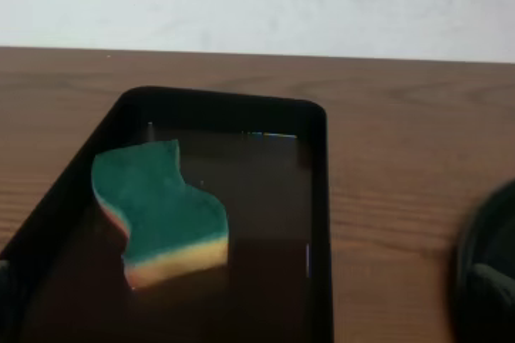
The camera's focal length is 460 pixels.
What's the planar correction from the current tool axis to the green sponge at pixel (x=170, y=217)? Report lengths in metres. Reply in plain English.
The alignment correction needed for the green sponge at pixel (x=170, y=217) in gripper coordinates is 0.046 m to the left and 0.117 m down.
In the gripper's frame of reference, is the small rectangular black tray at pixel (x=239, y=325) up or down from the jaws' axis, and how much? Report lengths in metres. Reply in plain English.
The TCP, moving up or down in the tool frame to center on the small rectangular black tray at pixel (x=239, y=325), needs to go 0.151 m down.
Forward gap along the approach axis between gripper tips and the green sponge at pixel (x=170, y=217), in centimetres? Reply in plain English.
The green sponge at pixel (x=170, y=217) lies ahead of the gripper tips, along the gripper axis, by 17.6 cm.
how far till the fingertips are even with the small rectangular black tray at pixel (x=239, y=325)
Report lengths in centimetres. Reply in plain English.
In the gripper's forward direction, the gap from the tips to the small rectangular black tray at pixel (x=239, y=325) measures 11.9 cm.
